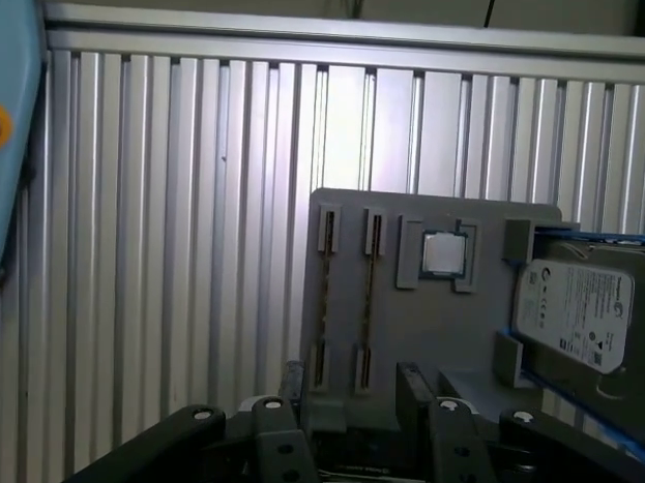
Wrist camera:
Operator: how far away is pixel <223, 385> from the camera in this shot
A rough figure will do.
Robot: 13 in from the camera.
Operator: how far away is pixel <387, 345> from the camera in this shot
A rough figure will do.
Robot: 13 in from the camera.
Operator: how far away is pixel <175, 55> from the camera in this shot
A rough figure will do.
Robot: 13 in from the camera.
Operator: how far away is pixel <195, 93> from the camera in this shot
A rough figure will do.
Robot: 13 in from the camera.
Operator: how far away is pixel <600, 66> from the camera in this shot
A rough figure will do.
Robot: 13 in from the camera.
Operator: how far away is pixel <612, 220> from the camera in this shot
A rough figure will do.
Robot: 13 in from the camera.
